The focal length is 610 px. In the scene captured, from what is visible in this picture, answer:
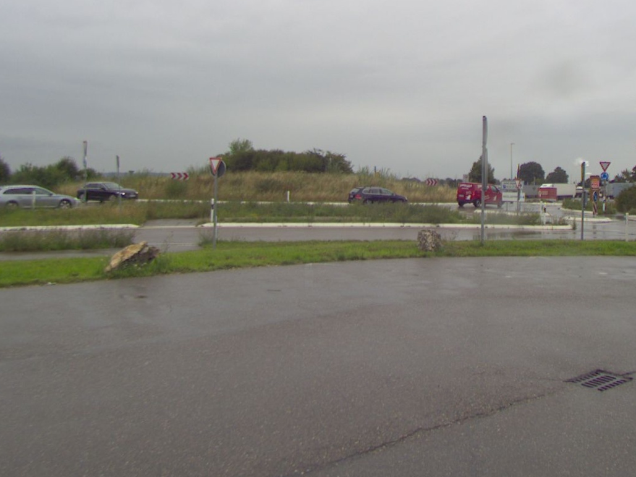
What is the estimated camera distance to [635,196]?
153ft

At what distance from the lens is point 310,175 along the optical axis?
5828 centimetres

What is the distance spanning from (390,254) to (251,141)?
63.9 meters

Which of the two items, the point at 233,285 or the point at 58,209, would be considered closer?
the point at 233,285

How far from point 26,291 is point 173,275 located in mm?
2004

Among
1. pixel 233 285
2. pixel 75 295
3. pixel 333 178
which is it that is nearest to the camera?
pixel 75 295

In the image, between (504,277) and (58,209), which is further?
(58,209)

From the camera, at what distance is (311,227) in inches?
1163

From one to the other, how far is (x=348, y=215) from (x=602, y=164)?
2437 centimetres

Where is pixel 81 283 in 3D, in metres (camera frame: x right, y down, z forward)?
(-3.15, 0.56, 8.70)

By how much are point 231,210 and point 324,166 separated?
3337cm

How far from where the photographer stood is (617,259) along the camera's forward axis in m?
11.4

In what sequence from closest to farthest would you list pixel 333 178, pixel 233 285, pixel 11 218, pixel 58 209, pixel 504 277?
1. pixel 233 285
2. pixel 504 277
3. pixel 11 218
4. pixel 58 209
5. pixel 333 178

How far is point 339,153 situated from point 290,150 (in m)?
5.33

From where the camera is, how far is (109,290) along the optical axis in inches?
324

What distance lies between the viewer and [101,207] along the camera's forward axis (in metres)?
34.5

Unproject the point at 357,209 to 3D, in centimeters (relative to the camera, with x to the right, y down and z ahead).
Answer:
(231, -162, 3496)

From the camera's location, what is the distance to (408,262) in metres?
10.7

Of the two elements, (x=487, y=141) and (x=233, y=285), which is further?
(x=487, y=141)

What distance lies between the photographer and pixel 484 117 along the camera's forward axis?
512 inches

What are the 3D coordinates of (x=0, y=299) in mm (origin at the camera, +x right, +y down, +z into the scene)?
(-3640, 654, 7605)

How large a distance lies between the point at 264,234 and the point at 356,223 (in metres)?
5.60

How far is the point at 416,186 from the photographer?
52971mm
